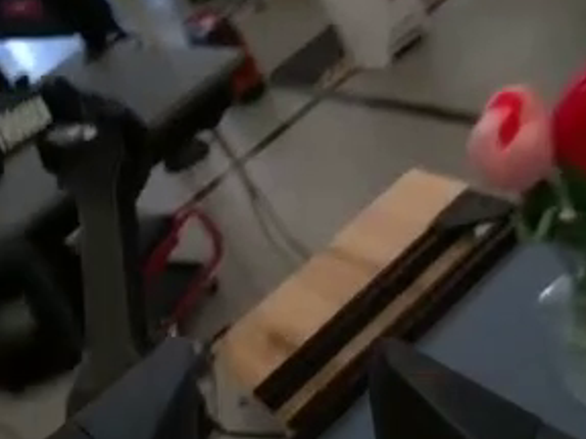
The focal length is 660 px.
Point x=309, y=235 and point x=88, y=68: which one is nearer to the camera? point x=88, y=68
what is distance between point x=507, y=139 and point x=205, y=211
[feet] 7.8
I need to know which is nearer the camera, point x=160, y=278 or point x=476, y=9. point x=160, y=278
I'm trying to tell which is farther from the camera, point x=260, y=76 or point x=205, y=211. point x=260, y=76
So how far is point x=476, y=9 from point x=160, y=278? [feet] 6.0
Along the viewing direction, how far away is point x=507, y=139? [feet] 0.8
